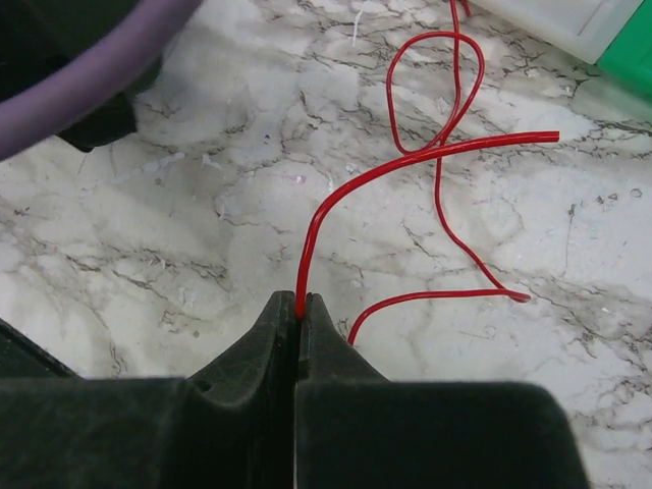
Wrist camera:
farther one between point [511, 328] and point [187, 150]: Point [187, 150]
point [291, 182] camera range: 29.1 centimetres
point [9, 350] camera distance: 31.8 centimetres
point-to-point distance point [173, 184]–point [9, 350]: 17.5 centimetres
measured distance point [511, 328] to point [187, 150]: 24.0 centimetres
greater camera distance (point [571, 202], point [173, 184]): Point [173, 184]
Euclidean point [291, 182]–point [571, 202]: 16.9 centimetres
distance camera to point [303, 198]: 28.8 centimetres
